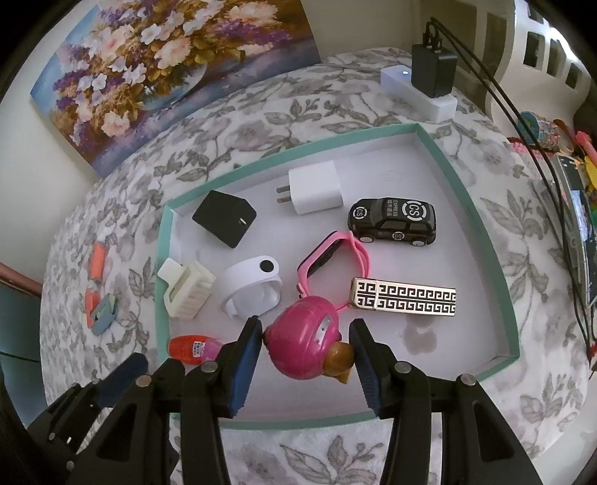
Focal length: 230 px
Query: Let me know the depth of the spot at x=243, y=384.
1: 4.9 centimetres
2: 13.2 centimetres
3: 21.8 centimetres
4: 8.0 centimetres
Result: 4
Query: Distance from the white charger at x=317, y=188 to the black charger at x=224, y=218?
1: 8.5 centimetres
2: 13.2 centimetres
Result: 1
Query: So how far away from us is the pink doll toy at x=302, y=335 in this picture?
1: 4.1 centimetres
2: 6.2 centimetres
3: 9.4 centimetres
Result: 3
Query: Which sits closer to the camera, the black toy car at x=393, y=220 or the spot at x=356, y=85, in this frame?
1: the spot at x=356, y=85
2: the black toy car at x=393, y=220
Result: 2
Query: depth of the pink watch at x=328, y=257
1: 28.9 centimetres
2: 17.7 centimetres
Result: 2
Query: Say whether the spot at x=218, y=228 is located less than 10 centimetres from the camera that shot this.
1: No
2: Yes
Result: 1
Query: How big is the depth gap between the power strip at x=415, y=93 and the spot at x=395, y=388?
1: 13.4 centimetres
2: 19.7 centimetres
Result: 1
